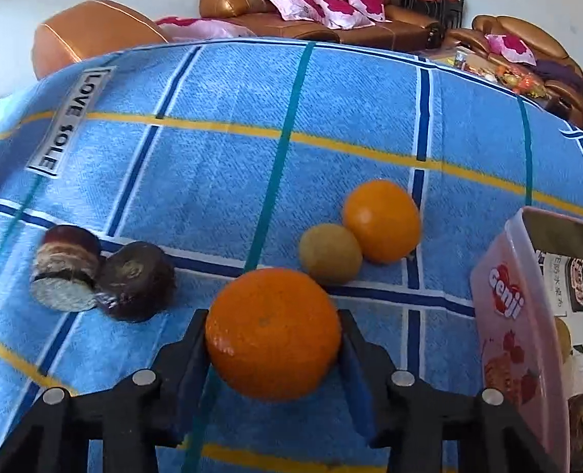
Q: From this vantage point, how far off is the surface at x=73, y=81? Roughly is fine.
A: About 7 in.
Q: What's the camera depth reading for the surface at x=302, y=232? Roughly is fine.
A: About 6 in.
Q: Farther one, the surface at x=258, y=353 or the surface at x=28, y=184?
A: The surface at x=28, y=184.
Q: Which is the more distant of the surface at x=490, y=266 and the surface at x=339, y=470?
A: The surface at x=490, y=266.
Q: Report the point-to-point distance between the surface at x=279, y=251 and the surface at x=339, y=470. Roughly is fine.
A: About 4 in.
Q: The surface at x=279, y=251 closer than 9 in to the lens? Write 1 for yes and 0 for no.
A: 1
